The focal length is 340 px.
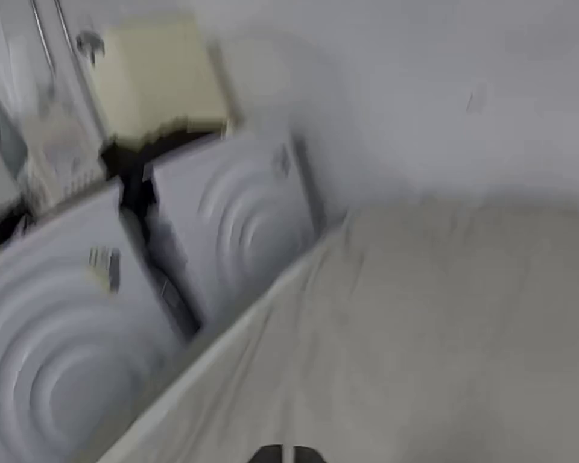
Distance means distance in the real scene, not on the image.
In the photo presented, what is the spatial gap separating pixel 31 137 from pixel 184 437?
659 mm

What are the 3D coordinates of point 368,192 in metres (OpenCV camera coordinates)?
(0.284, -0.148, 1.224)

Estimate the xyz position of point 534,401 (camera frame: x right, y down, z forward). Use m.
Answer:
(0.285, 0.182, 0.294)

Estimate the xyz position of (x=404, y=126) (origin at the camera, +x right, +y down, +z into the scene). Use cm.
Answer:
(36.3, -34.9, 104.9)

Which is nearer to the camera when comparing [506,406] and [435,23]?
[506,406]

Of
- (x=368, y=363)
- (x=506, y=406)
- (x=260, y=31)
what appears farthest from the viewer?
(x=260, y=31)

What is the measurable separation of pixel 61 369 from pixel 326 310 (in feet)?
1.761

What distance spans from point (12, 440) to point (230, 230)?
2.432 ft

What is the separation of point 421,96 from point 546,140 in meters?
0.392

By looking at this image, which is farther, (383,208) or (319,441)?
(383,208)

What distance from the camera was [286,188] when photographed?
1152 mm

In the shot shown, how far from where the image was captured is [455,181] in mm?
1014

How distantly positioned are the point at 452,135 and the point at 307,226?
23.06 inches

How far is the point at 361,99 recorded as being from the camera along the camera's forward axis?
1.096m

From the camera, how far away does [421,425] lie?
0.326 m

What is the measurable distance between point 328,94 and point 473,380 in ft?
3.424

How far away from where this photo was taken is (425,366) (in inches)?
16.03

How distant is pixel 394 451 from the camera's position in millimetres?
306

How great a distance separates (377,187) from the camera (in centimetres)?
119.4

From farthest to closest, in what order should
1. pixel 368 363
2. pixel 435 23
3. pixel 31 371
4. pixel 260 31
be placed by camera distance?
pixel 260 31 > pixel 435 23 > pixel 31 371 > pixel 368 363

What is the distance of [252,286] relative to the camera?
0.996 m

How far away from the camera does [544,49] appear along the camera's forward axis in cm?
69.1

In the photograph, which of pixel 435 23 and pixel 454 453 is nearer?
pixel 454 453
